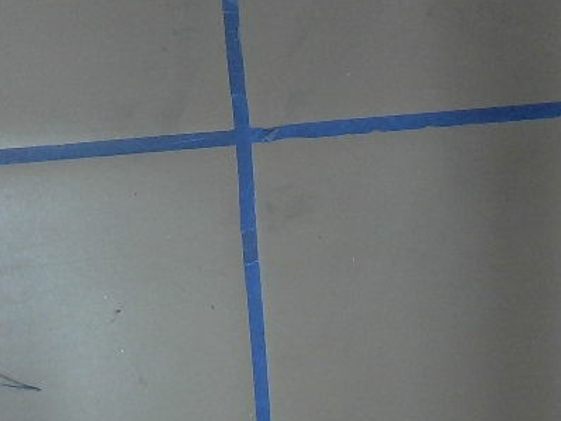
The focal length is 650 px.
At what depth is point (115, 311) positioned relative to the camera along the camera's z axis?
43.5cm

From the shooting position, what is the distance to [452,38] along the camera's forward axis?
431 mm

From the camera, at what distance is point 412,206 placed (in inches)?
17.45

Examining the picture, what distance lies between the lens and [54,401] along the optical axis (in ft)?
1.441

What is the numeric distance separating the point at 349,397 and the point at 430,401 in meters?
0.058

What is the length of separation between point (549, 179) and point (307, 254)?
0.550 ft

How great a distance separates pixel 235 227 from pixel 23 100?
15.8 cm

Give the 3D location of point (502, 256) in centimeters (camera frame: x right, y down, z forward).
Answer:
(15.0, 3.2, 45.3)

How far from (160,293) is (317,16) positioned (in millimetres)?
206

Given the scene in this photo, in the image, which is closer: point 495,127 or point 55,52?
point 55,52

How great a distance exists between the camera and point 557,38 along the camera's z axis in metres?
0.437

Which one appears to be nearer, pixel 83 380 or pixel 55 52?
pixel 55 52

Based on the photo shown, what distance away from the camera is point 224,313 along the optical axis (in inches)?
17.39

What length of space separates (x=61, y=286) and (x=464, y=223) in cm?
27.4

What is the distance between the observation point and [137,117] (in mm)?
421

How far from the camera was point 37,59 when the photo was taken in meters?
0.411

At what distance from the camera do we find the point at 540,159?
0.446m

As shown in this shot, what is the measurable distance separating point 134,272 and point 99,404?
0.323ft

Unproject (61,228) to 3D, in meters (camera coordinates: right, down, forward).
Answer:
(-0.145, 0.012, 0.425)

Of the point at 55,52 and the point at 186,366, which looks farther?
the point at 186,366

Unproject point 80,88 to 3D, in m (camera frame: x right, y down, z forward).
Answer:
(-0.127, -0.078, 0.415)
